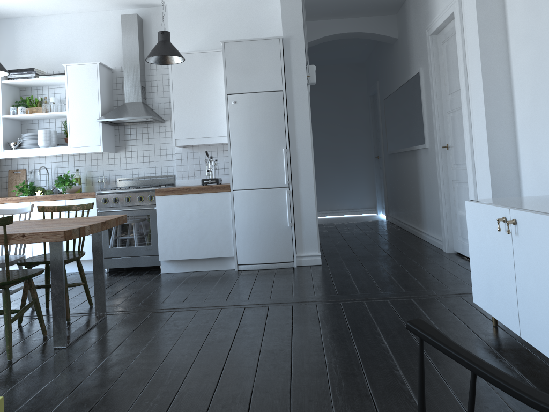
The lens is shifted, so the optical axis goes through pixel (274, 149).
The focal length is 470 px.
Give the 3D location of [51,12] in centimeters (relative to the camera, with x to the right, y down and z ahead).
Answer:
(-274, -168, 580)

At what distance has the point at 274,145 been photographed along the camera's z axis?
4.83 meters

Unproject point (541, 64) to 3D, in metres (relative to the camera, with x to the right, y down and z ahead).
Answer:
(1.67, -0.53, 2.96)

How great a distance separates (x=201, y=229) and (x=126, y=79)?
2089mm

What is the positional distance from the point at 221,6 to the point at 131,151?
207 cm

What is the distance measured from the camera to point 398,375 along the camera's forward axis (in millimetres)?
2197

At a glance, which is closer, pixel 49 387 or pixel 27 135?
pixel 49 387

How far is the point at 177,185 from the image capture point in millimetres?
5572

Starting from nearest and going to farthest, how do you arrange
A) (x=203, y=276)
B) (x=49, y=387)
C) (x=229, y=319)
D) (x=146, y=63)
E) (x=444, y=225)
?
(x=49, y=387) → (x=229, y=319) → (x=203, y=276) → (x=444, y=225) → (x=146, y=63)

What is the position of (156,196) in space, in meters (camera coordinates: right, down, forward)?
(-1.22, 0.48, 4.88)

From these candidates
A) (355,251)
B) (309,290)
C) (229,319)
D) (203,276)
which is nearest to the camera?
(229,319)

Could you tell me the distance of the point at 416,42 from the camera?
5764 mm

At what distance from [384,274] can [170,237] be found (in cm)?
216

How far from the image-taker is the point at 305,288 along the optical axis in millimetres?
3900

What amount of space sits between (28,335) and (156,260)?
6.31ft

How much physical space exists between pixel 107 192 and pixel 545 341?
4.26 m

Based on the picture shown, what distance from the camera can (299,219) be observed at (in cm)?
487

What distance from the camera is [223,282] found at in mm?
4320

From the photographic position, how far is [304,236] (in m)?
4.86

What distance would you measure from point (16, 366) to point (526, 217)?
9.01ft

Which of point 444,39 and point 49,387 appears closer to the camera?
point 49,387

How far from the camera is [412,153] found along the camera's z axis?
6329 mm

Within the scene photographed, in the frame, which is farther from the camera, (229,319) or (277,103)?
(277,103)
